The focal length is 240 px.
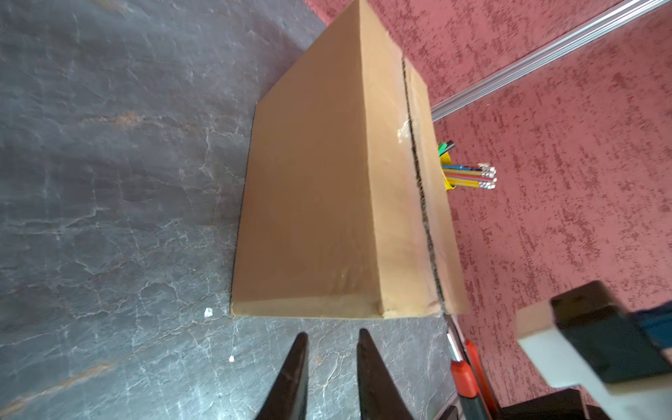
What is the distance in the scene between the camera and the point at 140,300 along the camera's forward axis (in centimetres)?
17.1

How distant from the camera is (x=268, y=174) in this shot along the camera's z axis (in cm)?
21.9

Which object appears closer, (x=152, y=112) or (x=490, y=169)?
(x=152, y=112)

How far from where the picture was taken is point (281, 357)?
0.24 meters

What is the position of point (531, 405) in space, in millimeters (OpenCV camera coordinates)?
(140, 130, 166)

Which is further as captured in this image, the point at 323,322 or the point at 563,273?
the point at 563,273

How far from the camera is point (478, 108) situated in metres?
0.74

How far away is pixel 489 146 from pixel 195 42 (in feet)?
2.48

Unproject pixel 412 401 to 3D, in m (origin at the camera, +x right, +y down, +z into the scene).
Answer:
(0.131, 0.298, 0.391)

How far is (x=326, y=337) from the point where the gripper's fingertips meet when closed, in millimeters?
217

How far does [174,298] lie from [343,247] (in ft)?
0.49

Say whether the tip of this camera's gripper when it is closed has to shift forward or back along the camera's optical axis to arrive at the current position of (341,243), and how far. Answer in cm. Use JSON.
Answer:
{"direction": "forward", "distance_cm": 3.9}

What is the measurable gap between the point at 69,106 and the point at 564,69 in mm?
940

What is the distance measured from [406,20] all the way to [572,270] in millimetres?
653

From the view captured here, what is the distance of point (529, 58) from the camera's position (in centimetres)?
64.3

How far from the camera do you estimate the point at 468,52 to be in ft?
2.02

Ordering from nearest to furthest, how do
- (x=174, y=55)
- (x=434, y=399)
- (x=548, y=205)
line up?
(x=174, y=55), (x=434, y=399), (x=548, y=205)

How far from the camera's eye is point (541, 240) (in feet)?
1.94

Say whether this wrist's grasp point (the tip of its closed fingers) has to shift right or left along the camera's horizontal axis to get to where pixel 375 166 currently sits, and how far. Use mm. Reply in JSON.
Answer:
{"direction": "right", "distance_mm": 26}

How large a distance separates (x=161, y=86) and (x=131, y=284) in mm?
164

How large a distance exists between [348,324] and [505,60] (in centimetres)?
77.4

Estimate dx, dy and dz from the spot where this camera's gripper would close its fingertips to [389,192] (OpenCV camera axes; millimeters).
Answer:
(34, -60, 49)

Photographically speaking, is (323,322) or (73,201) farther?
(323,322)

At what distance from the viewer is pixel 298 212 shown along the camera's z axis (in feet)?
0.56

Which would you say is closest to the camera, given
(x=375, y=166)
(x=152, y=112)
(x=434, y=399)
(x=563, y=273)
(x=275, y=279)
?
(x=375, y=166)

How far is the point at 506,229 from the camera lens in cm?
64.2

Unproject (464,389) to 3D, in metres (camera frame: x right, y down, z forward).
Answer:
(0.082, 0.106, 0.148)
